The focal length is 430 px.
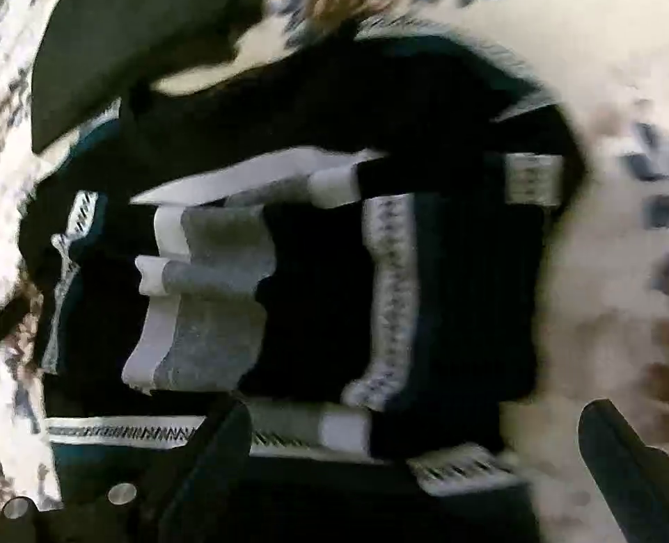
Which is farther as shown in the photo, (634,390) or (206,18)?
(206,18)

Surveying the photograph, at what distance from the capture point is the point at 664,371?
199mm

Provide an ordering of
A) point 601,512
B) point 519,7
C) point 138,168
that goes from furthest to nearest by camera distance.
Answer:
point 138,168
point 519,7
point 601,512

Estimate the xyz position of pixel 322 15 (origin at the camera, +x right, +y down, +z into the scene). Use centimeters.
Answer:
(-2.0, -22.1, 32.6)

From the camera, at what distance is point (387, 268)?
240 mm

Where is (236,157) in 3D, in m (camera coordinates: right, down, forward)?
(-0.078, -0.087, 0.320)

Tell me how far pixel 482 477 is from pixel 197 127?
340 mm

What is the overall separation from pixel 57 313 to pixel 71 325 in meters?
0.023

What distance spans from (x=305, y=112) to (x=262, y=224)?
0.297ft

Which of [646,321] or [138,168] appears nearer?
[646,321]

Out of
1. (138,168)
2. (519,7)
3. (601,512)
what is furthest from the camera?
(138,168)

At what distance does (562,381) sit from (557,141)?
148 mm

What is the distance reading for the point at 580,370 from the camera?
219mm

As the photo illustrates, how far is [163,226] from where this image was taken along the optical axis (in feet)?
1.014

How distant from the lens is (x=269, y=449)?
26.4 centimetres

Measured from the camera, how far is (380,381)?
0.237 metres

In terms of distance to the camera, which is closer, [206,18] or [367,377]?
[367,377]

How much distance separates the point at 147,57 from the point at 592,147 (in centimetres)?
39.1

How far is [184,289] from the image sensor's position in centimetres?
29.5

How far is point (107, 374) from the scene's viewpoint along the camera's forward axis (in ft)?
1.001

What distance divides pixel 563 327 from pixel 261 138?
250 millimetres

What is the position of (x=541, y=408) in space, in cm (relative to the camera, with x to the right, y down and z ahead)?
(12.1, 8.3, 22.3)

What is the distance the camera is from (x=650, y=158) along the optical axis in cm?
21.9
